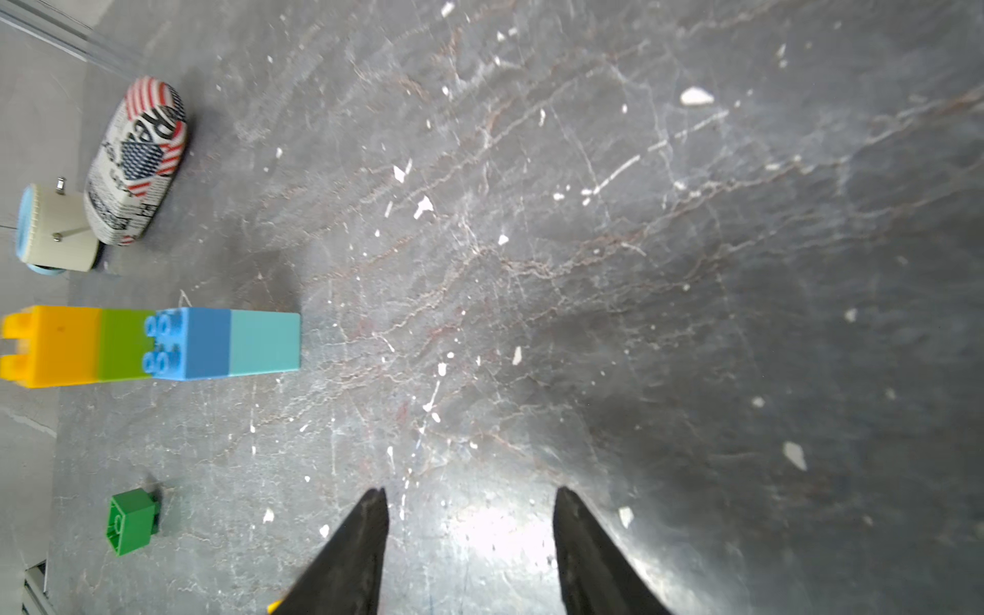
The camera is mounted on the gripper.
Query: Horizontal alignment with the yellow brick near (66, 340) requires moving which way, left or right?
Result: left
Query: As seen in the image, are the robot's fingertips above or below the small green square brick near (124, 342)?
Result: below
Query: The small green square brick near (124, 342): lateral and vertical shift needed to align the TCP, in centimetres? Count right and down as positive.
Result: -16.4, -0.3
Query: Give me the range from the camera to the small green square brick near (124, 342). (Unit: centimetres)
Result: 16.1
